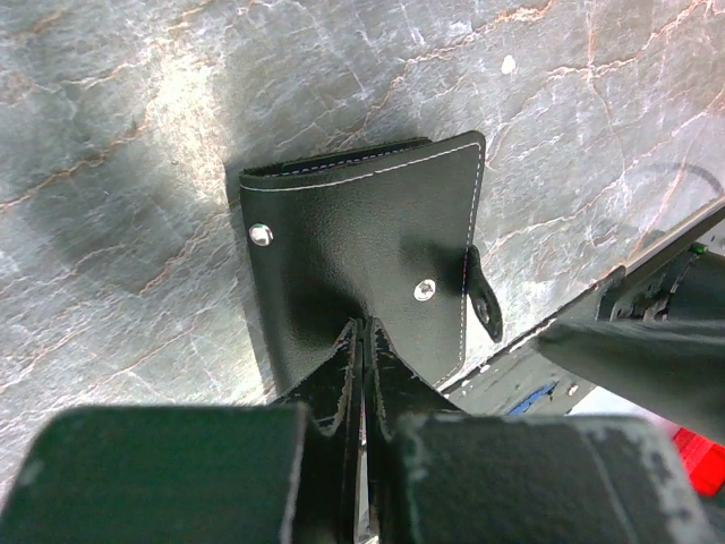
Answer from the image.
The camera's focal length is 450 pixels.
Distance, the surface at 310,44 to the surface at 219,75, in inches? 1.1 inches
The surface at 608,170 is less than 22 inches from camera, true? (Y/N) Y
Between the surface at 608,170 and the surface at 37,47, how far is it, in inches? 9.9 inches
